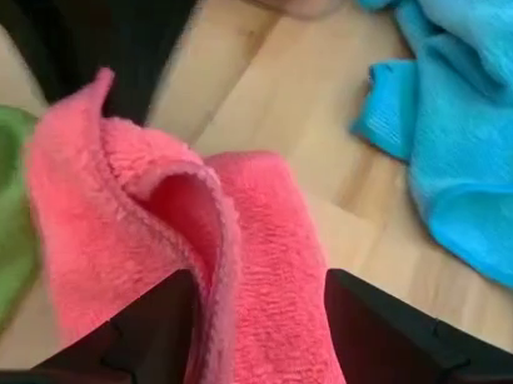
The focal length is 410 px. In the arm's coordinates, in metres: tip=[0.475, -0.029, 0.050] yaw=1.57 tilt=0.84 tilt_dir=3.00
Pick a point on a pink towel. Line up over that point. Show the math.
Pink towel: pixel (249, 275)
Where the gripper would land: (242, 311)
Gap right in the image ≈ 0.002 m
Gap up in the image ≈ 0.013 m
Image right, in the arm's axes = (cos(yaw), sin(yaw)) = (cos(1.57), sin(1.57)) = (0.001, 1.000)
Image up, in the arm's axes = (-sin(yaw), cos(yaw)) = (-1.000, 0.001)
Move = gap right · image right + gap up · image up = 0.002 · (0.001, 1.000) + 0.013 · (-1.000, 0.001) = (-0.013, 0.002) m
Goal = tip + move = (0.475, -0.029) + (-0.013, 0.002) = (0.462, -0.027) m
Length of the move = √((-0.013)² + 0.002²) = 0.013 m
Already lined up (within 0.02 m)? 0.013 < 0.02, so yes
